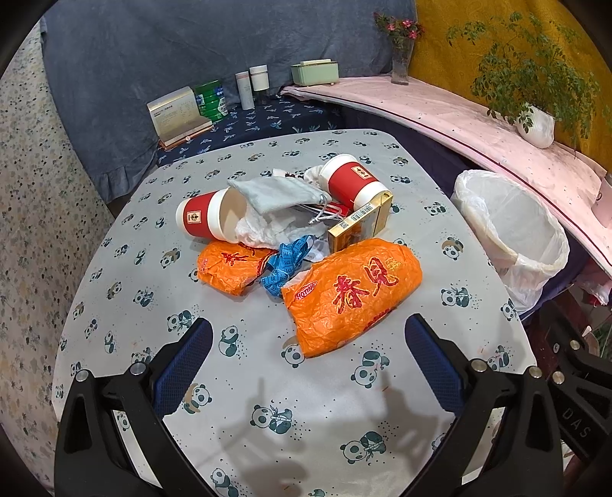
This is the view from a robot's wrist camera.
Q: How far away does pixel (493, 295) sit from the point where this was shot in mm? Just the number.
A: 206
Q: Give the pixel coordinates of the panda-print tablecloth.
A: (267, 401)
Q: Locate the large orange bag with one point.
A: (353, 292)
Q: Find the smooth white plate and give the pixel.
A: no smooth white plate visible
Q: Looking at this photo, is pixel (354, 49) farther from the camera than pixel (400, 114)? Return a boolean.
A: true
